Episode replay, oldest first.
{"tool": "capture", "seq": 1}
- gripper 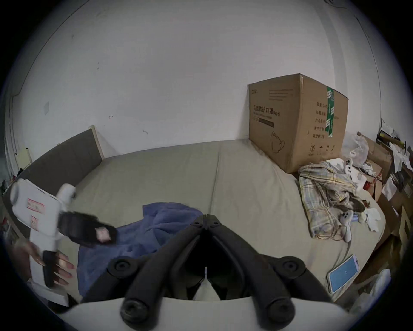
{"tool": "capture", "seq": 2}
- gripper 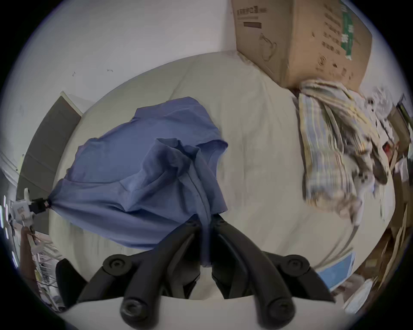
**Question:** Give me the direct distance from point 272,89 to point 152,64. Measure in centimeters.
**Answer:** 82.2 cm

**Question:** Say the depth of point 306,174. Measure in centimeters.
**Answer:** 17.6 cm

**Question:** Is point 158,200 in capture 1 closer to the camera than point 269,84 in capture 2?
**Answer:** No

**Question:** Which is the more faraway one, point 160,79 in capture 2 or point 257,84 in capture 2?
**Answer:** Point 160,79 in capture 2

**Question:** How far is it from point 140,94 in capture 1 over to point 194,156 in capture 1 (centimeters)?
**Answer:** 71.1 cm

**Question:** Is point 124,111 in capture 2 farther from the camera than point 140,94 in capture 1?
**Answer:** No

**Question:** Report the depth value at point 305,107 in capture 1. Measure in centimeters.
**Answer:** 38.8 cm

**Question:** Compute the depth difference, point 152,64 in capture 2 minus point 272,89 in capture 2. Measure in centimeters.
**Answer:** 31.1 cm

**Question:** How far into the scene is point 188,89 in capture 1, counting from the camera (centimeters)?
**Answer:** 84.5 cm

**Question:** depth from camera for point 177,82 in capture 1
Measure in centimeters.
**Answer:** 80.5 cm

